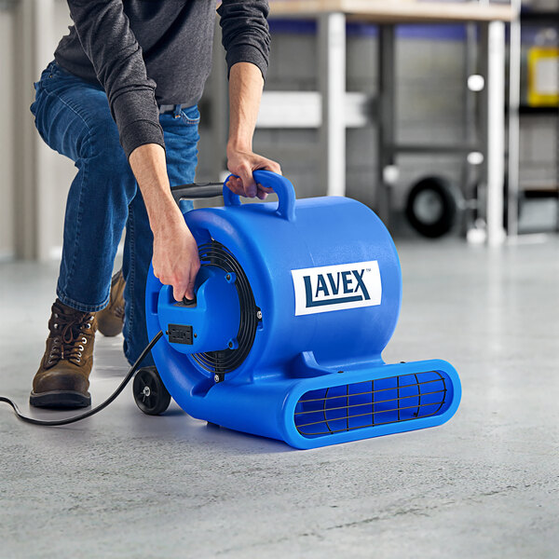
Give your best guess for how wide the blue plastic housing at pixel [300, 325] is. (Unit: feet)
About 1.3 feet
